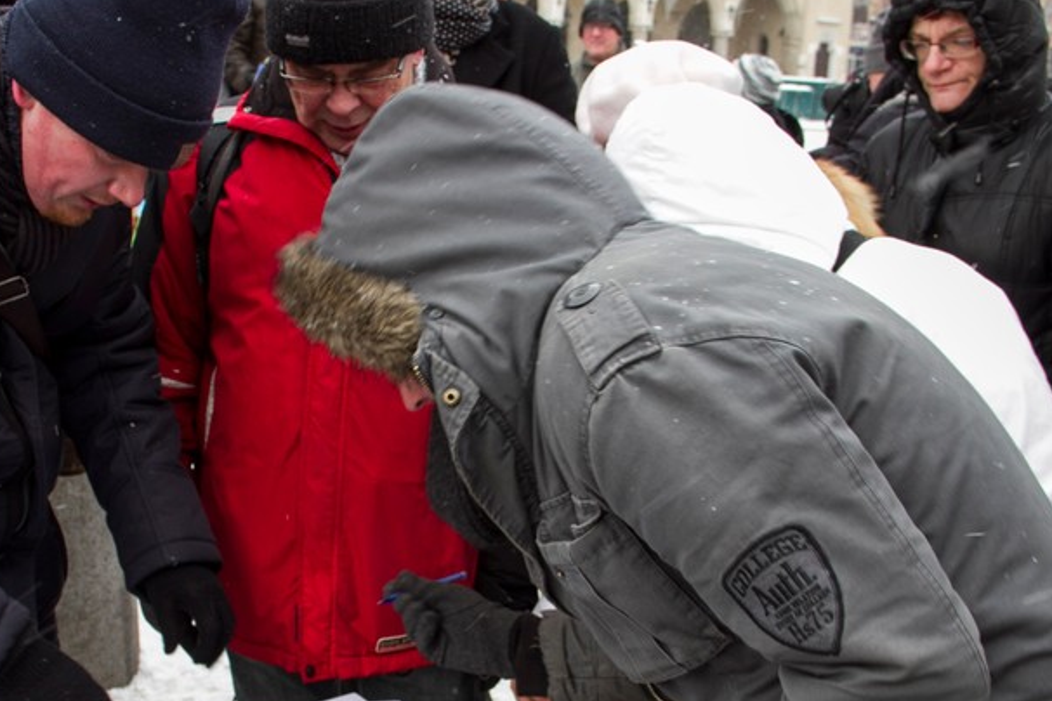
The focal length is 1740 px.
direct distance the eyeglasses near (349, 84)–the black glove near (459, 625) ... 62 centimeters.
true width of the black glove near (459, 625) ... 9 centimeters.
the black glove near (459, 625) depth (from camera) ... 191 centimeters.
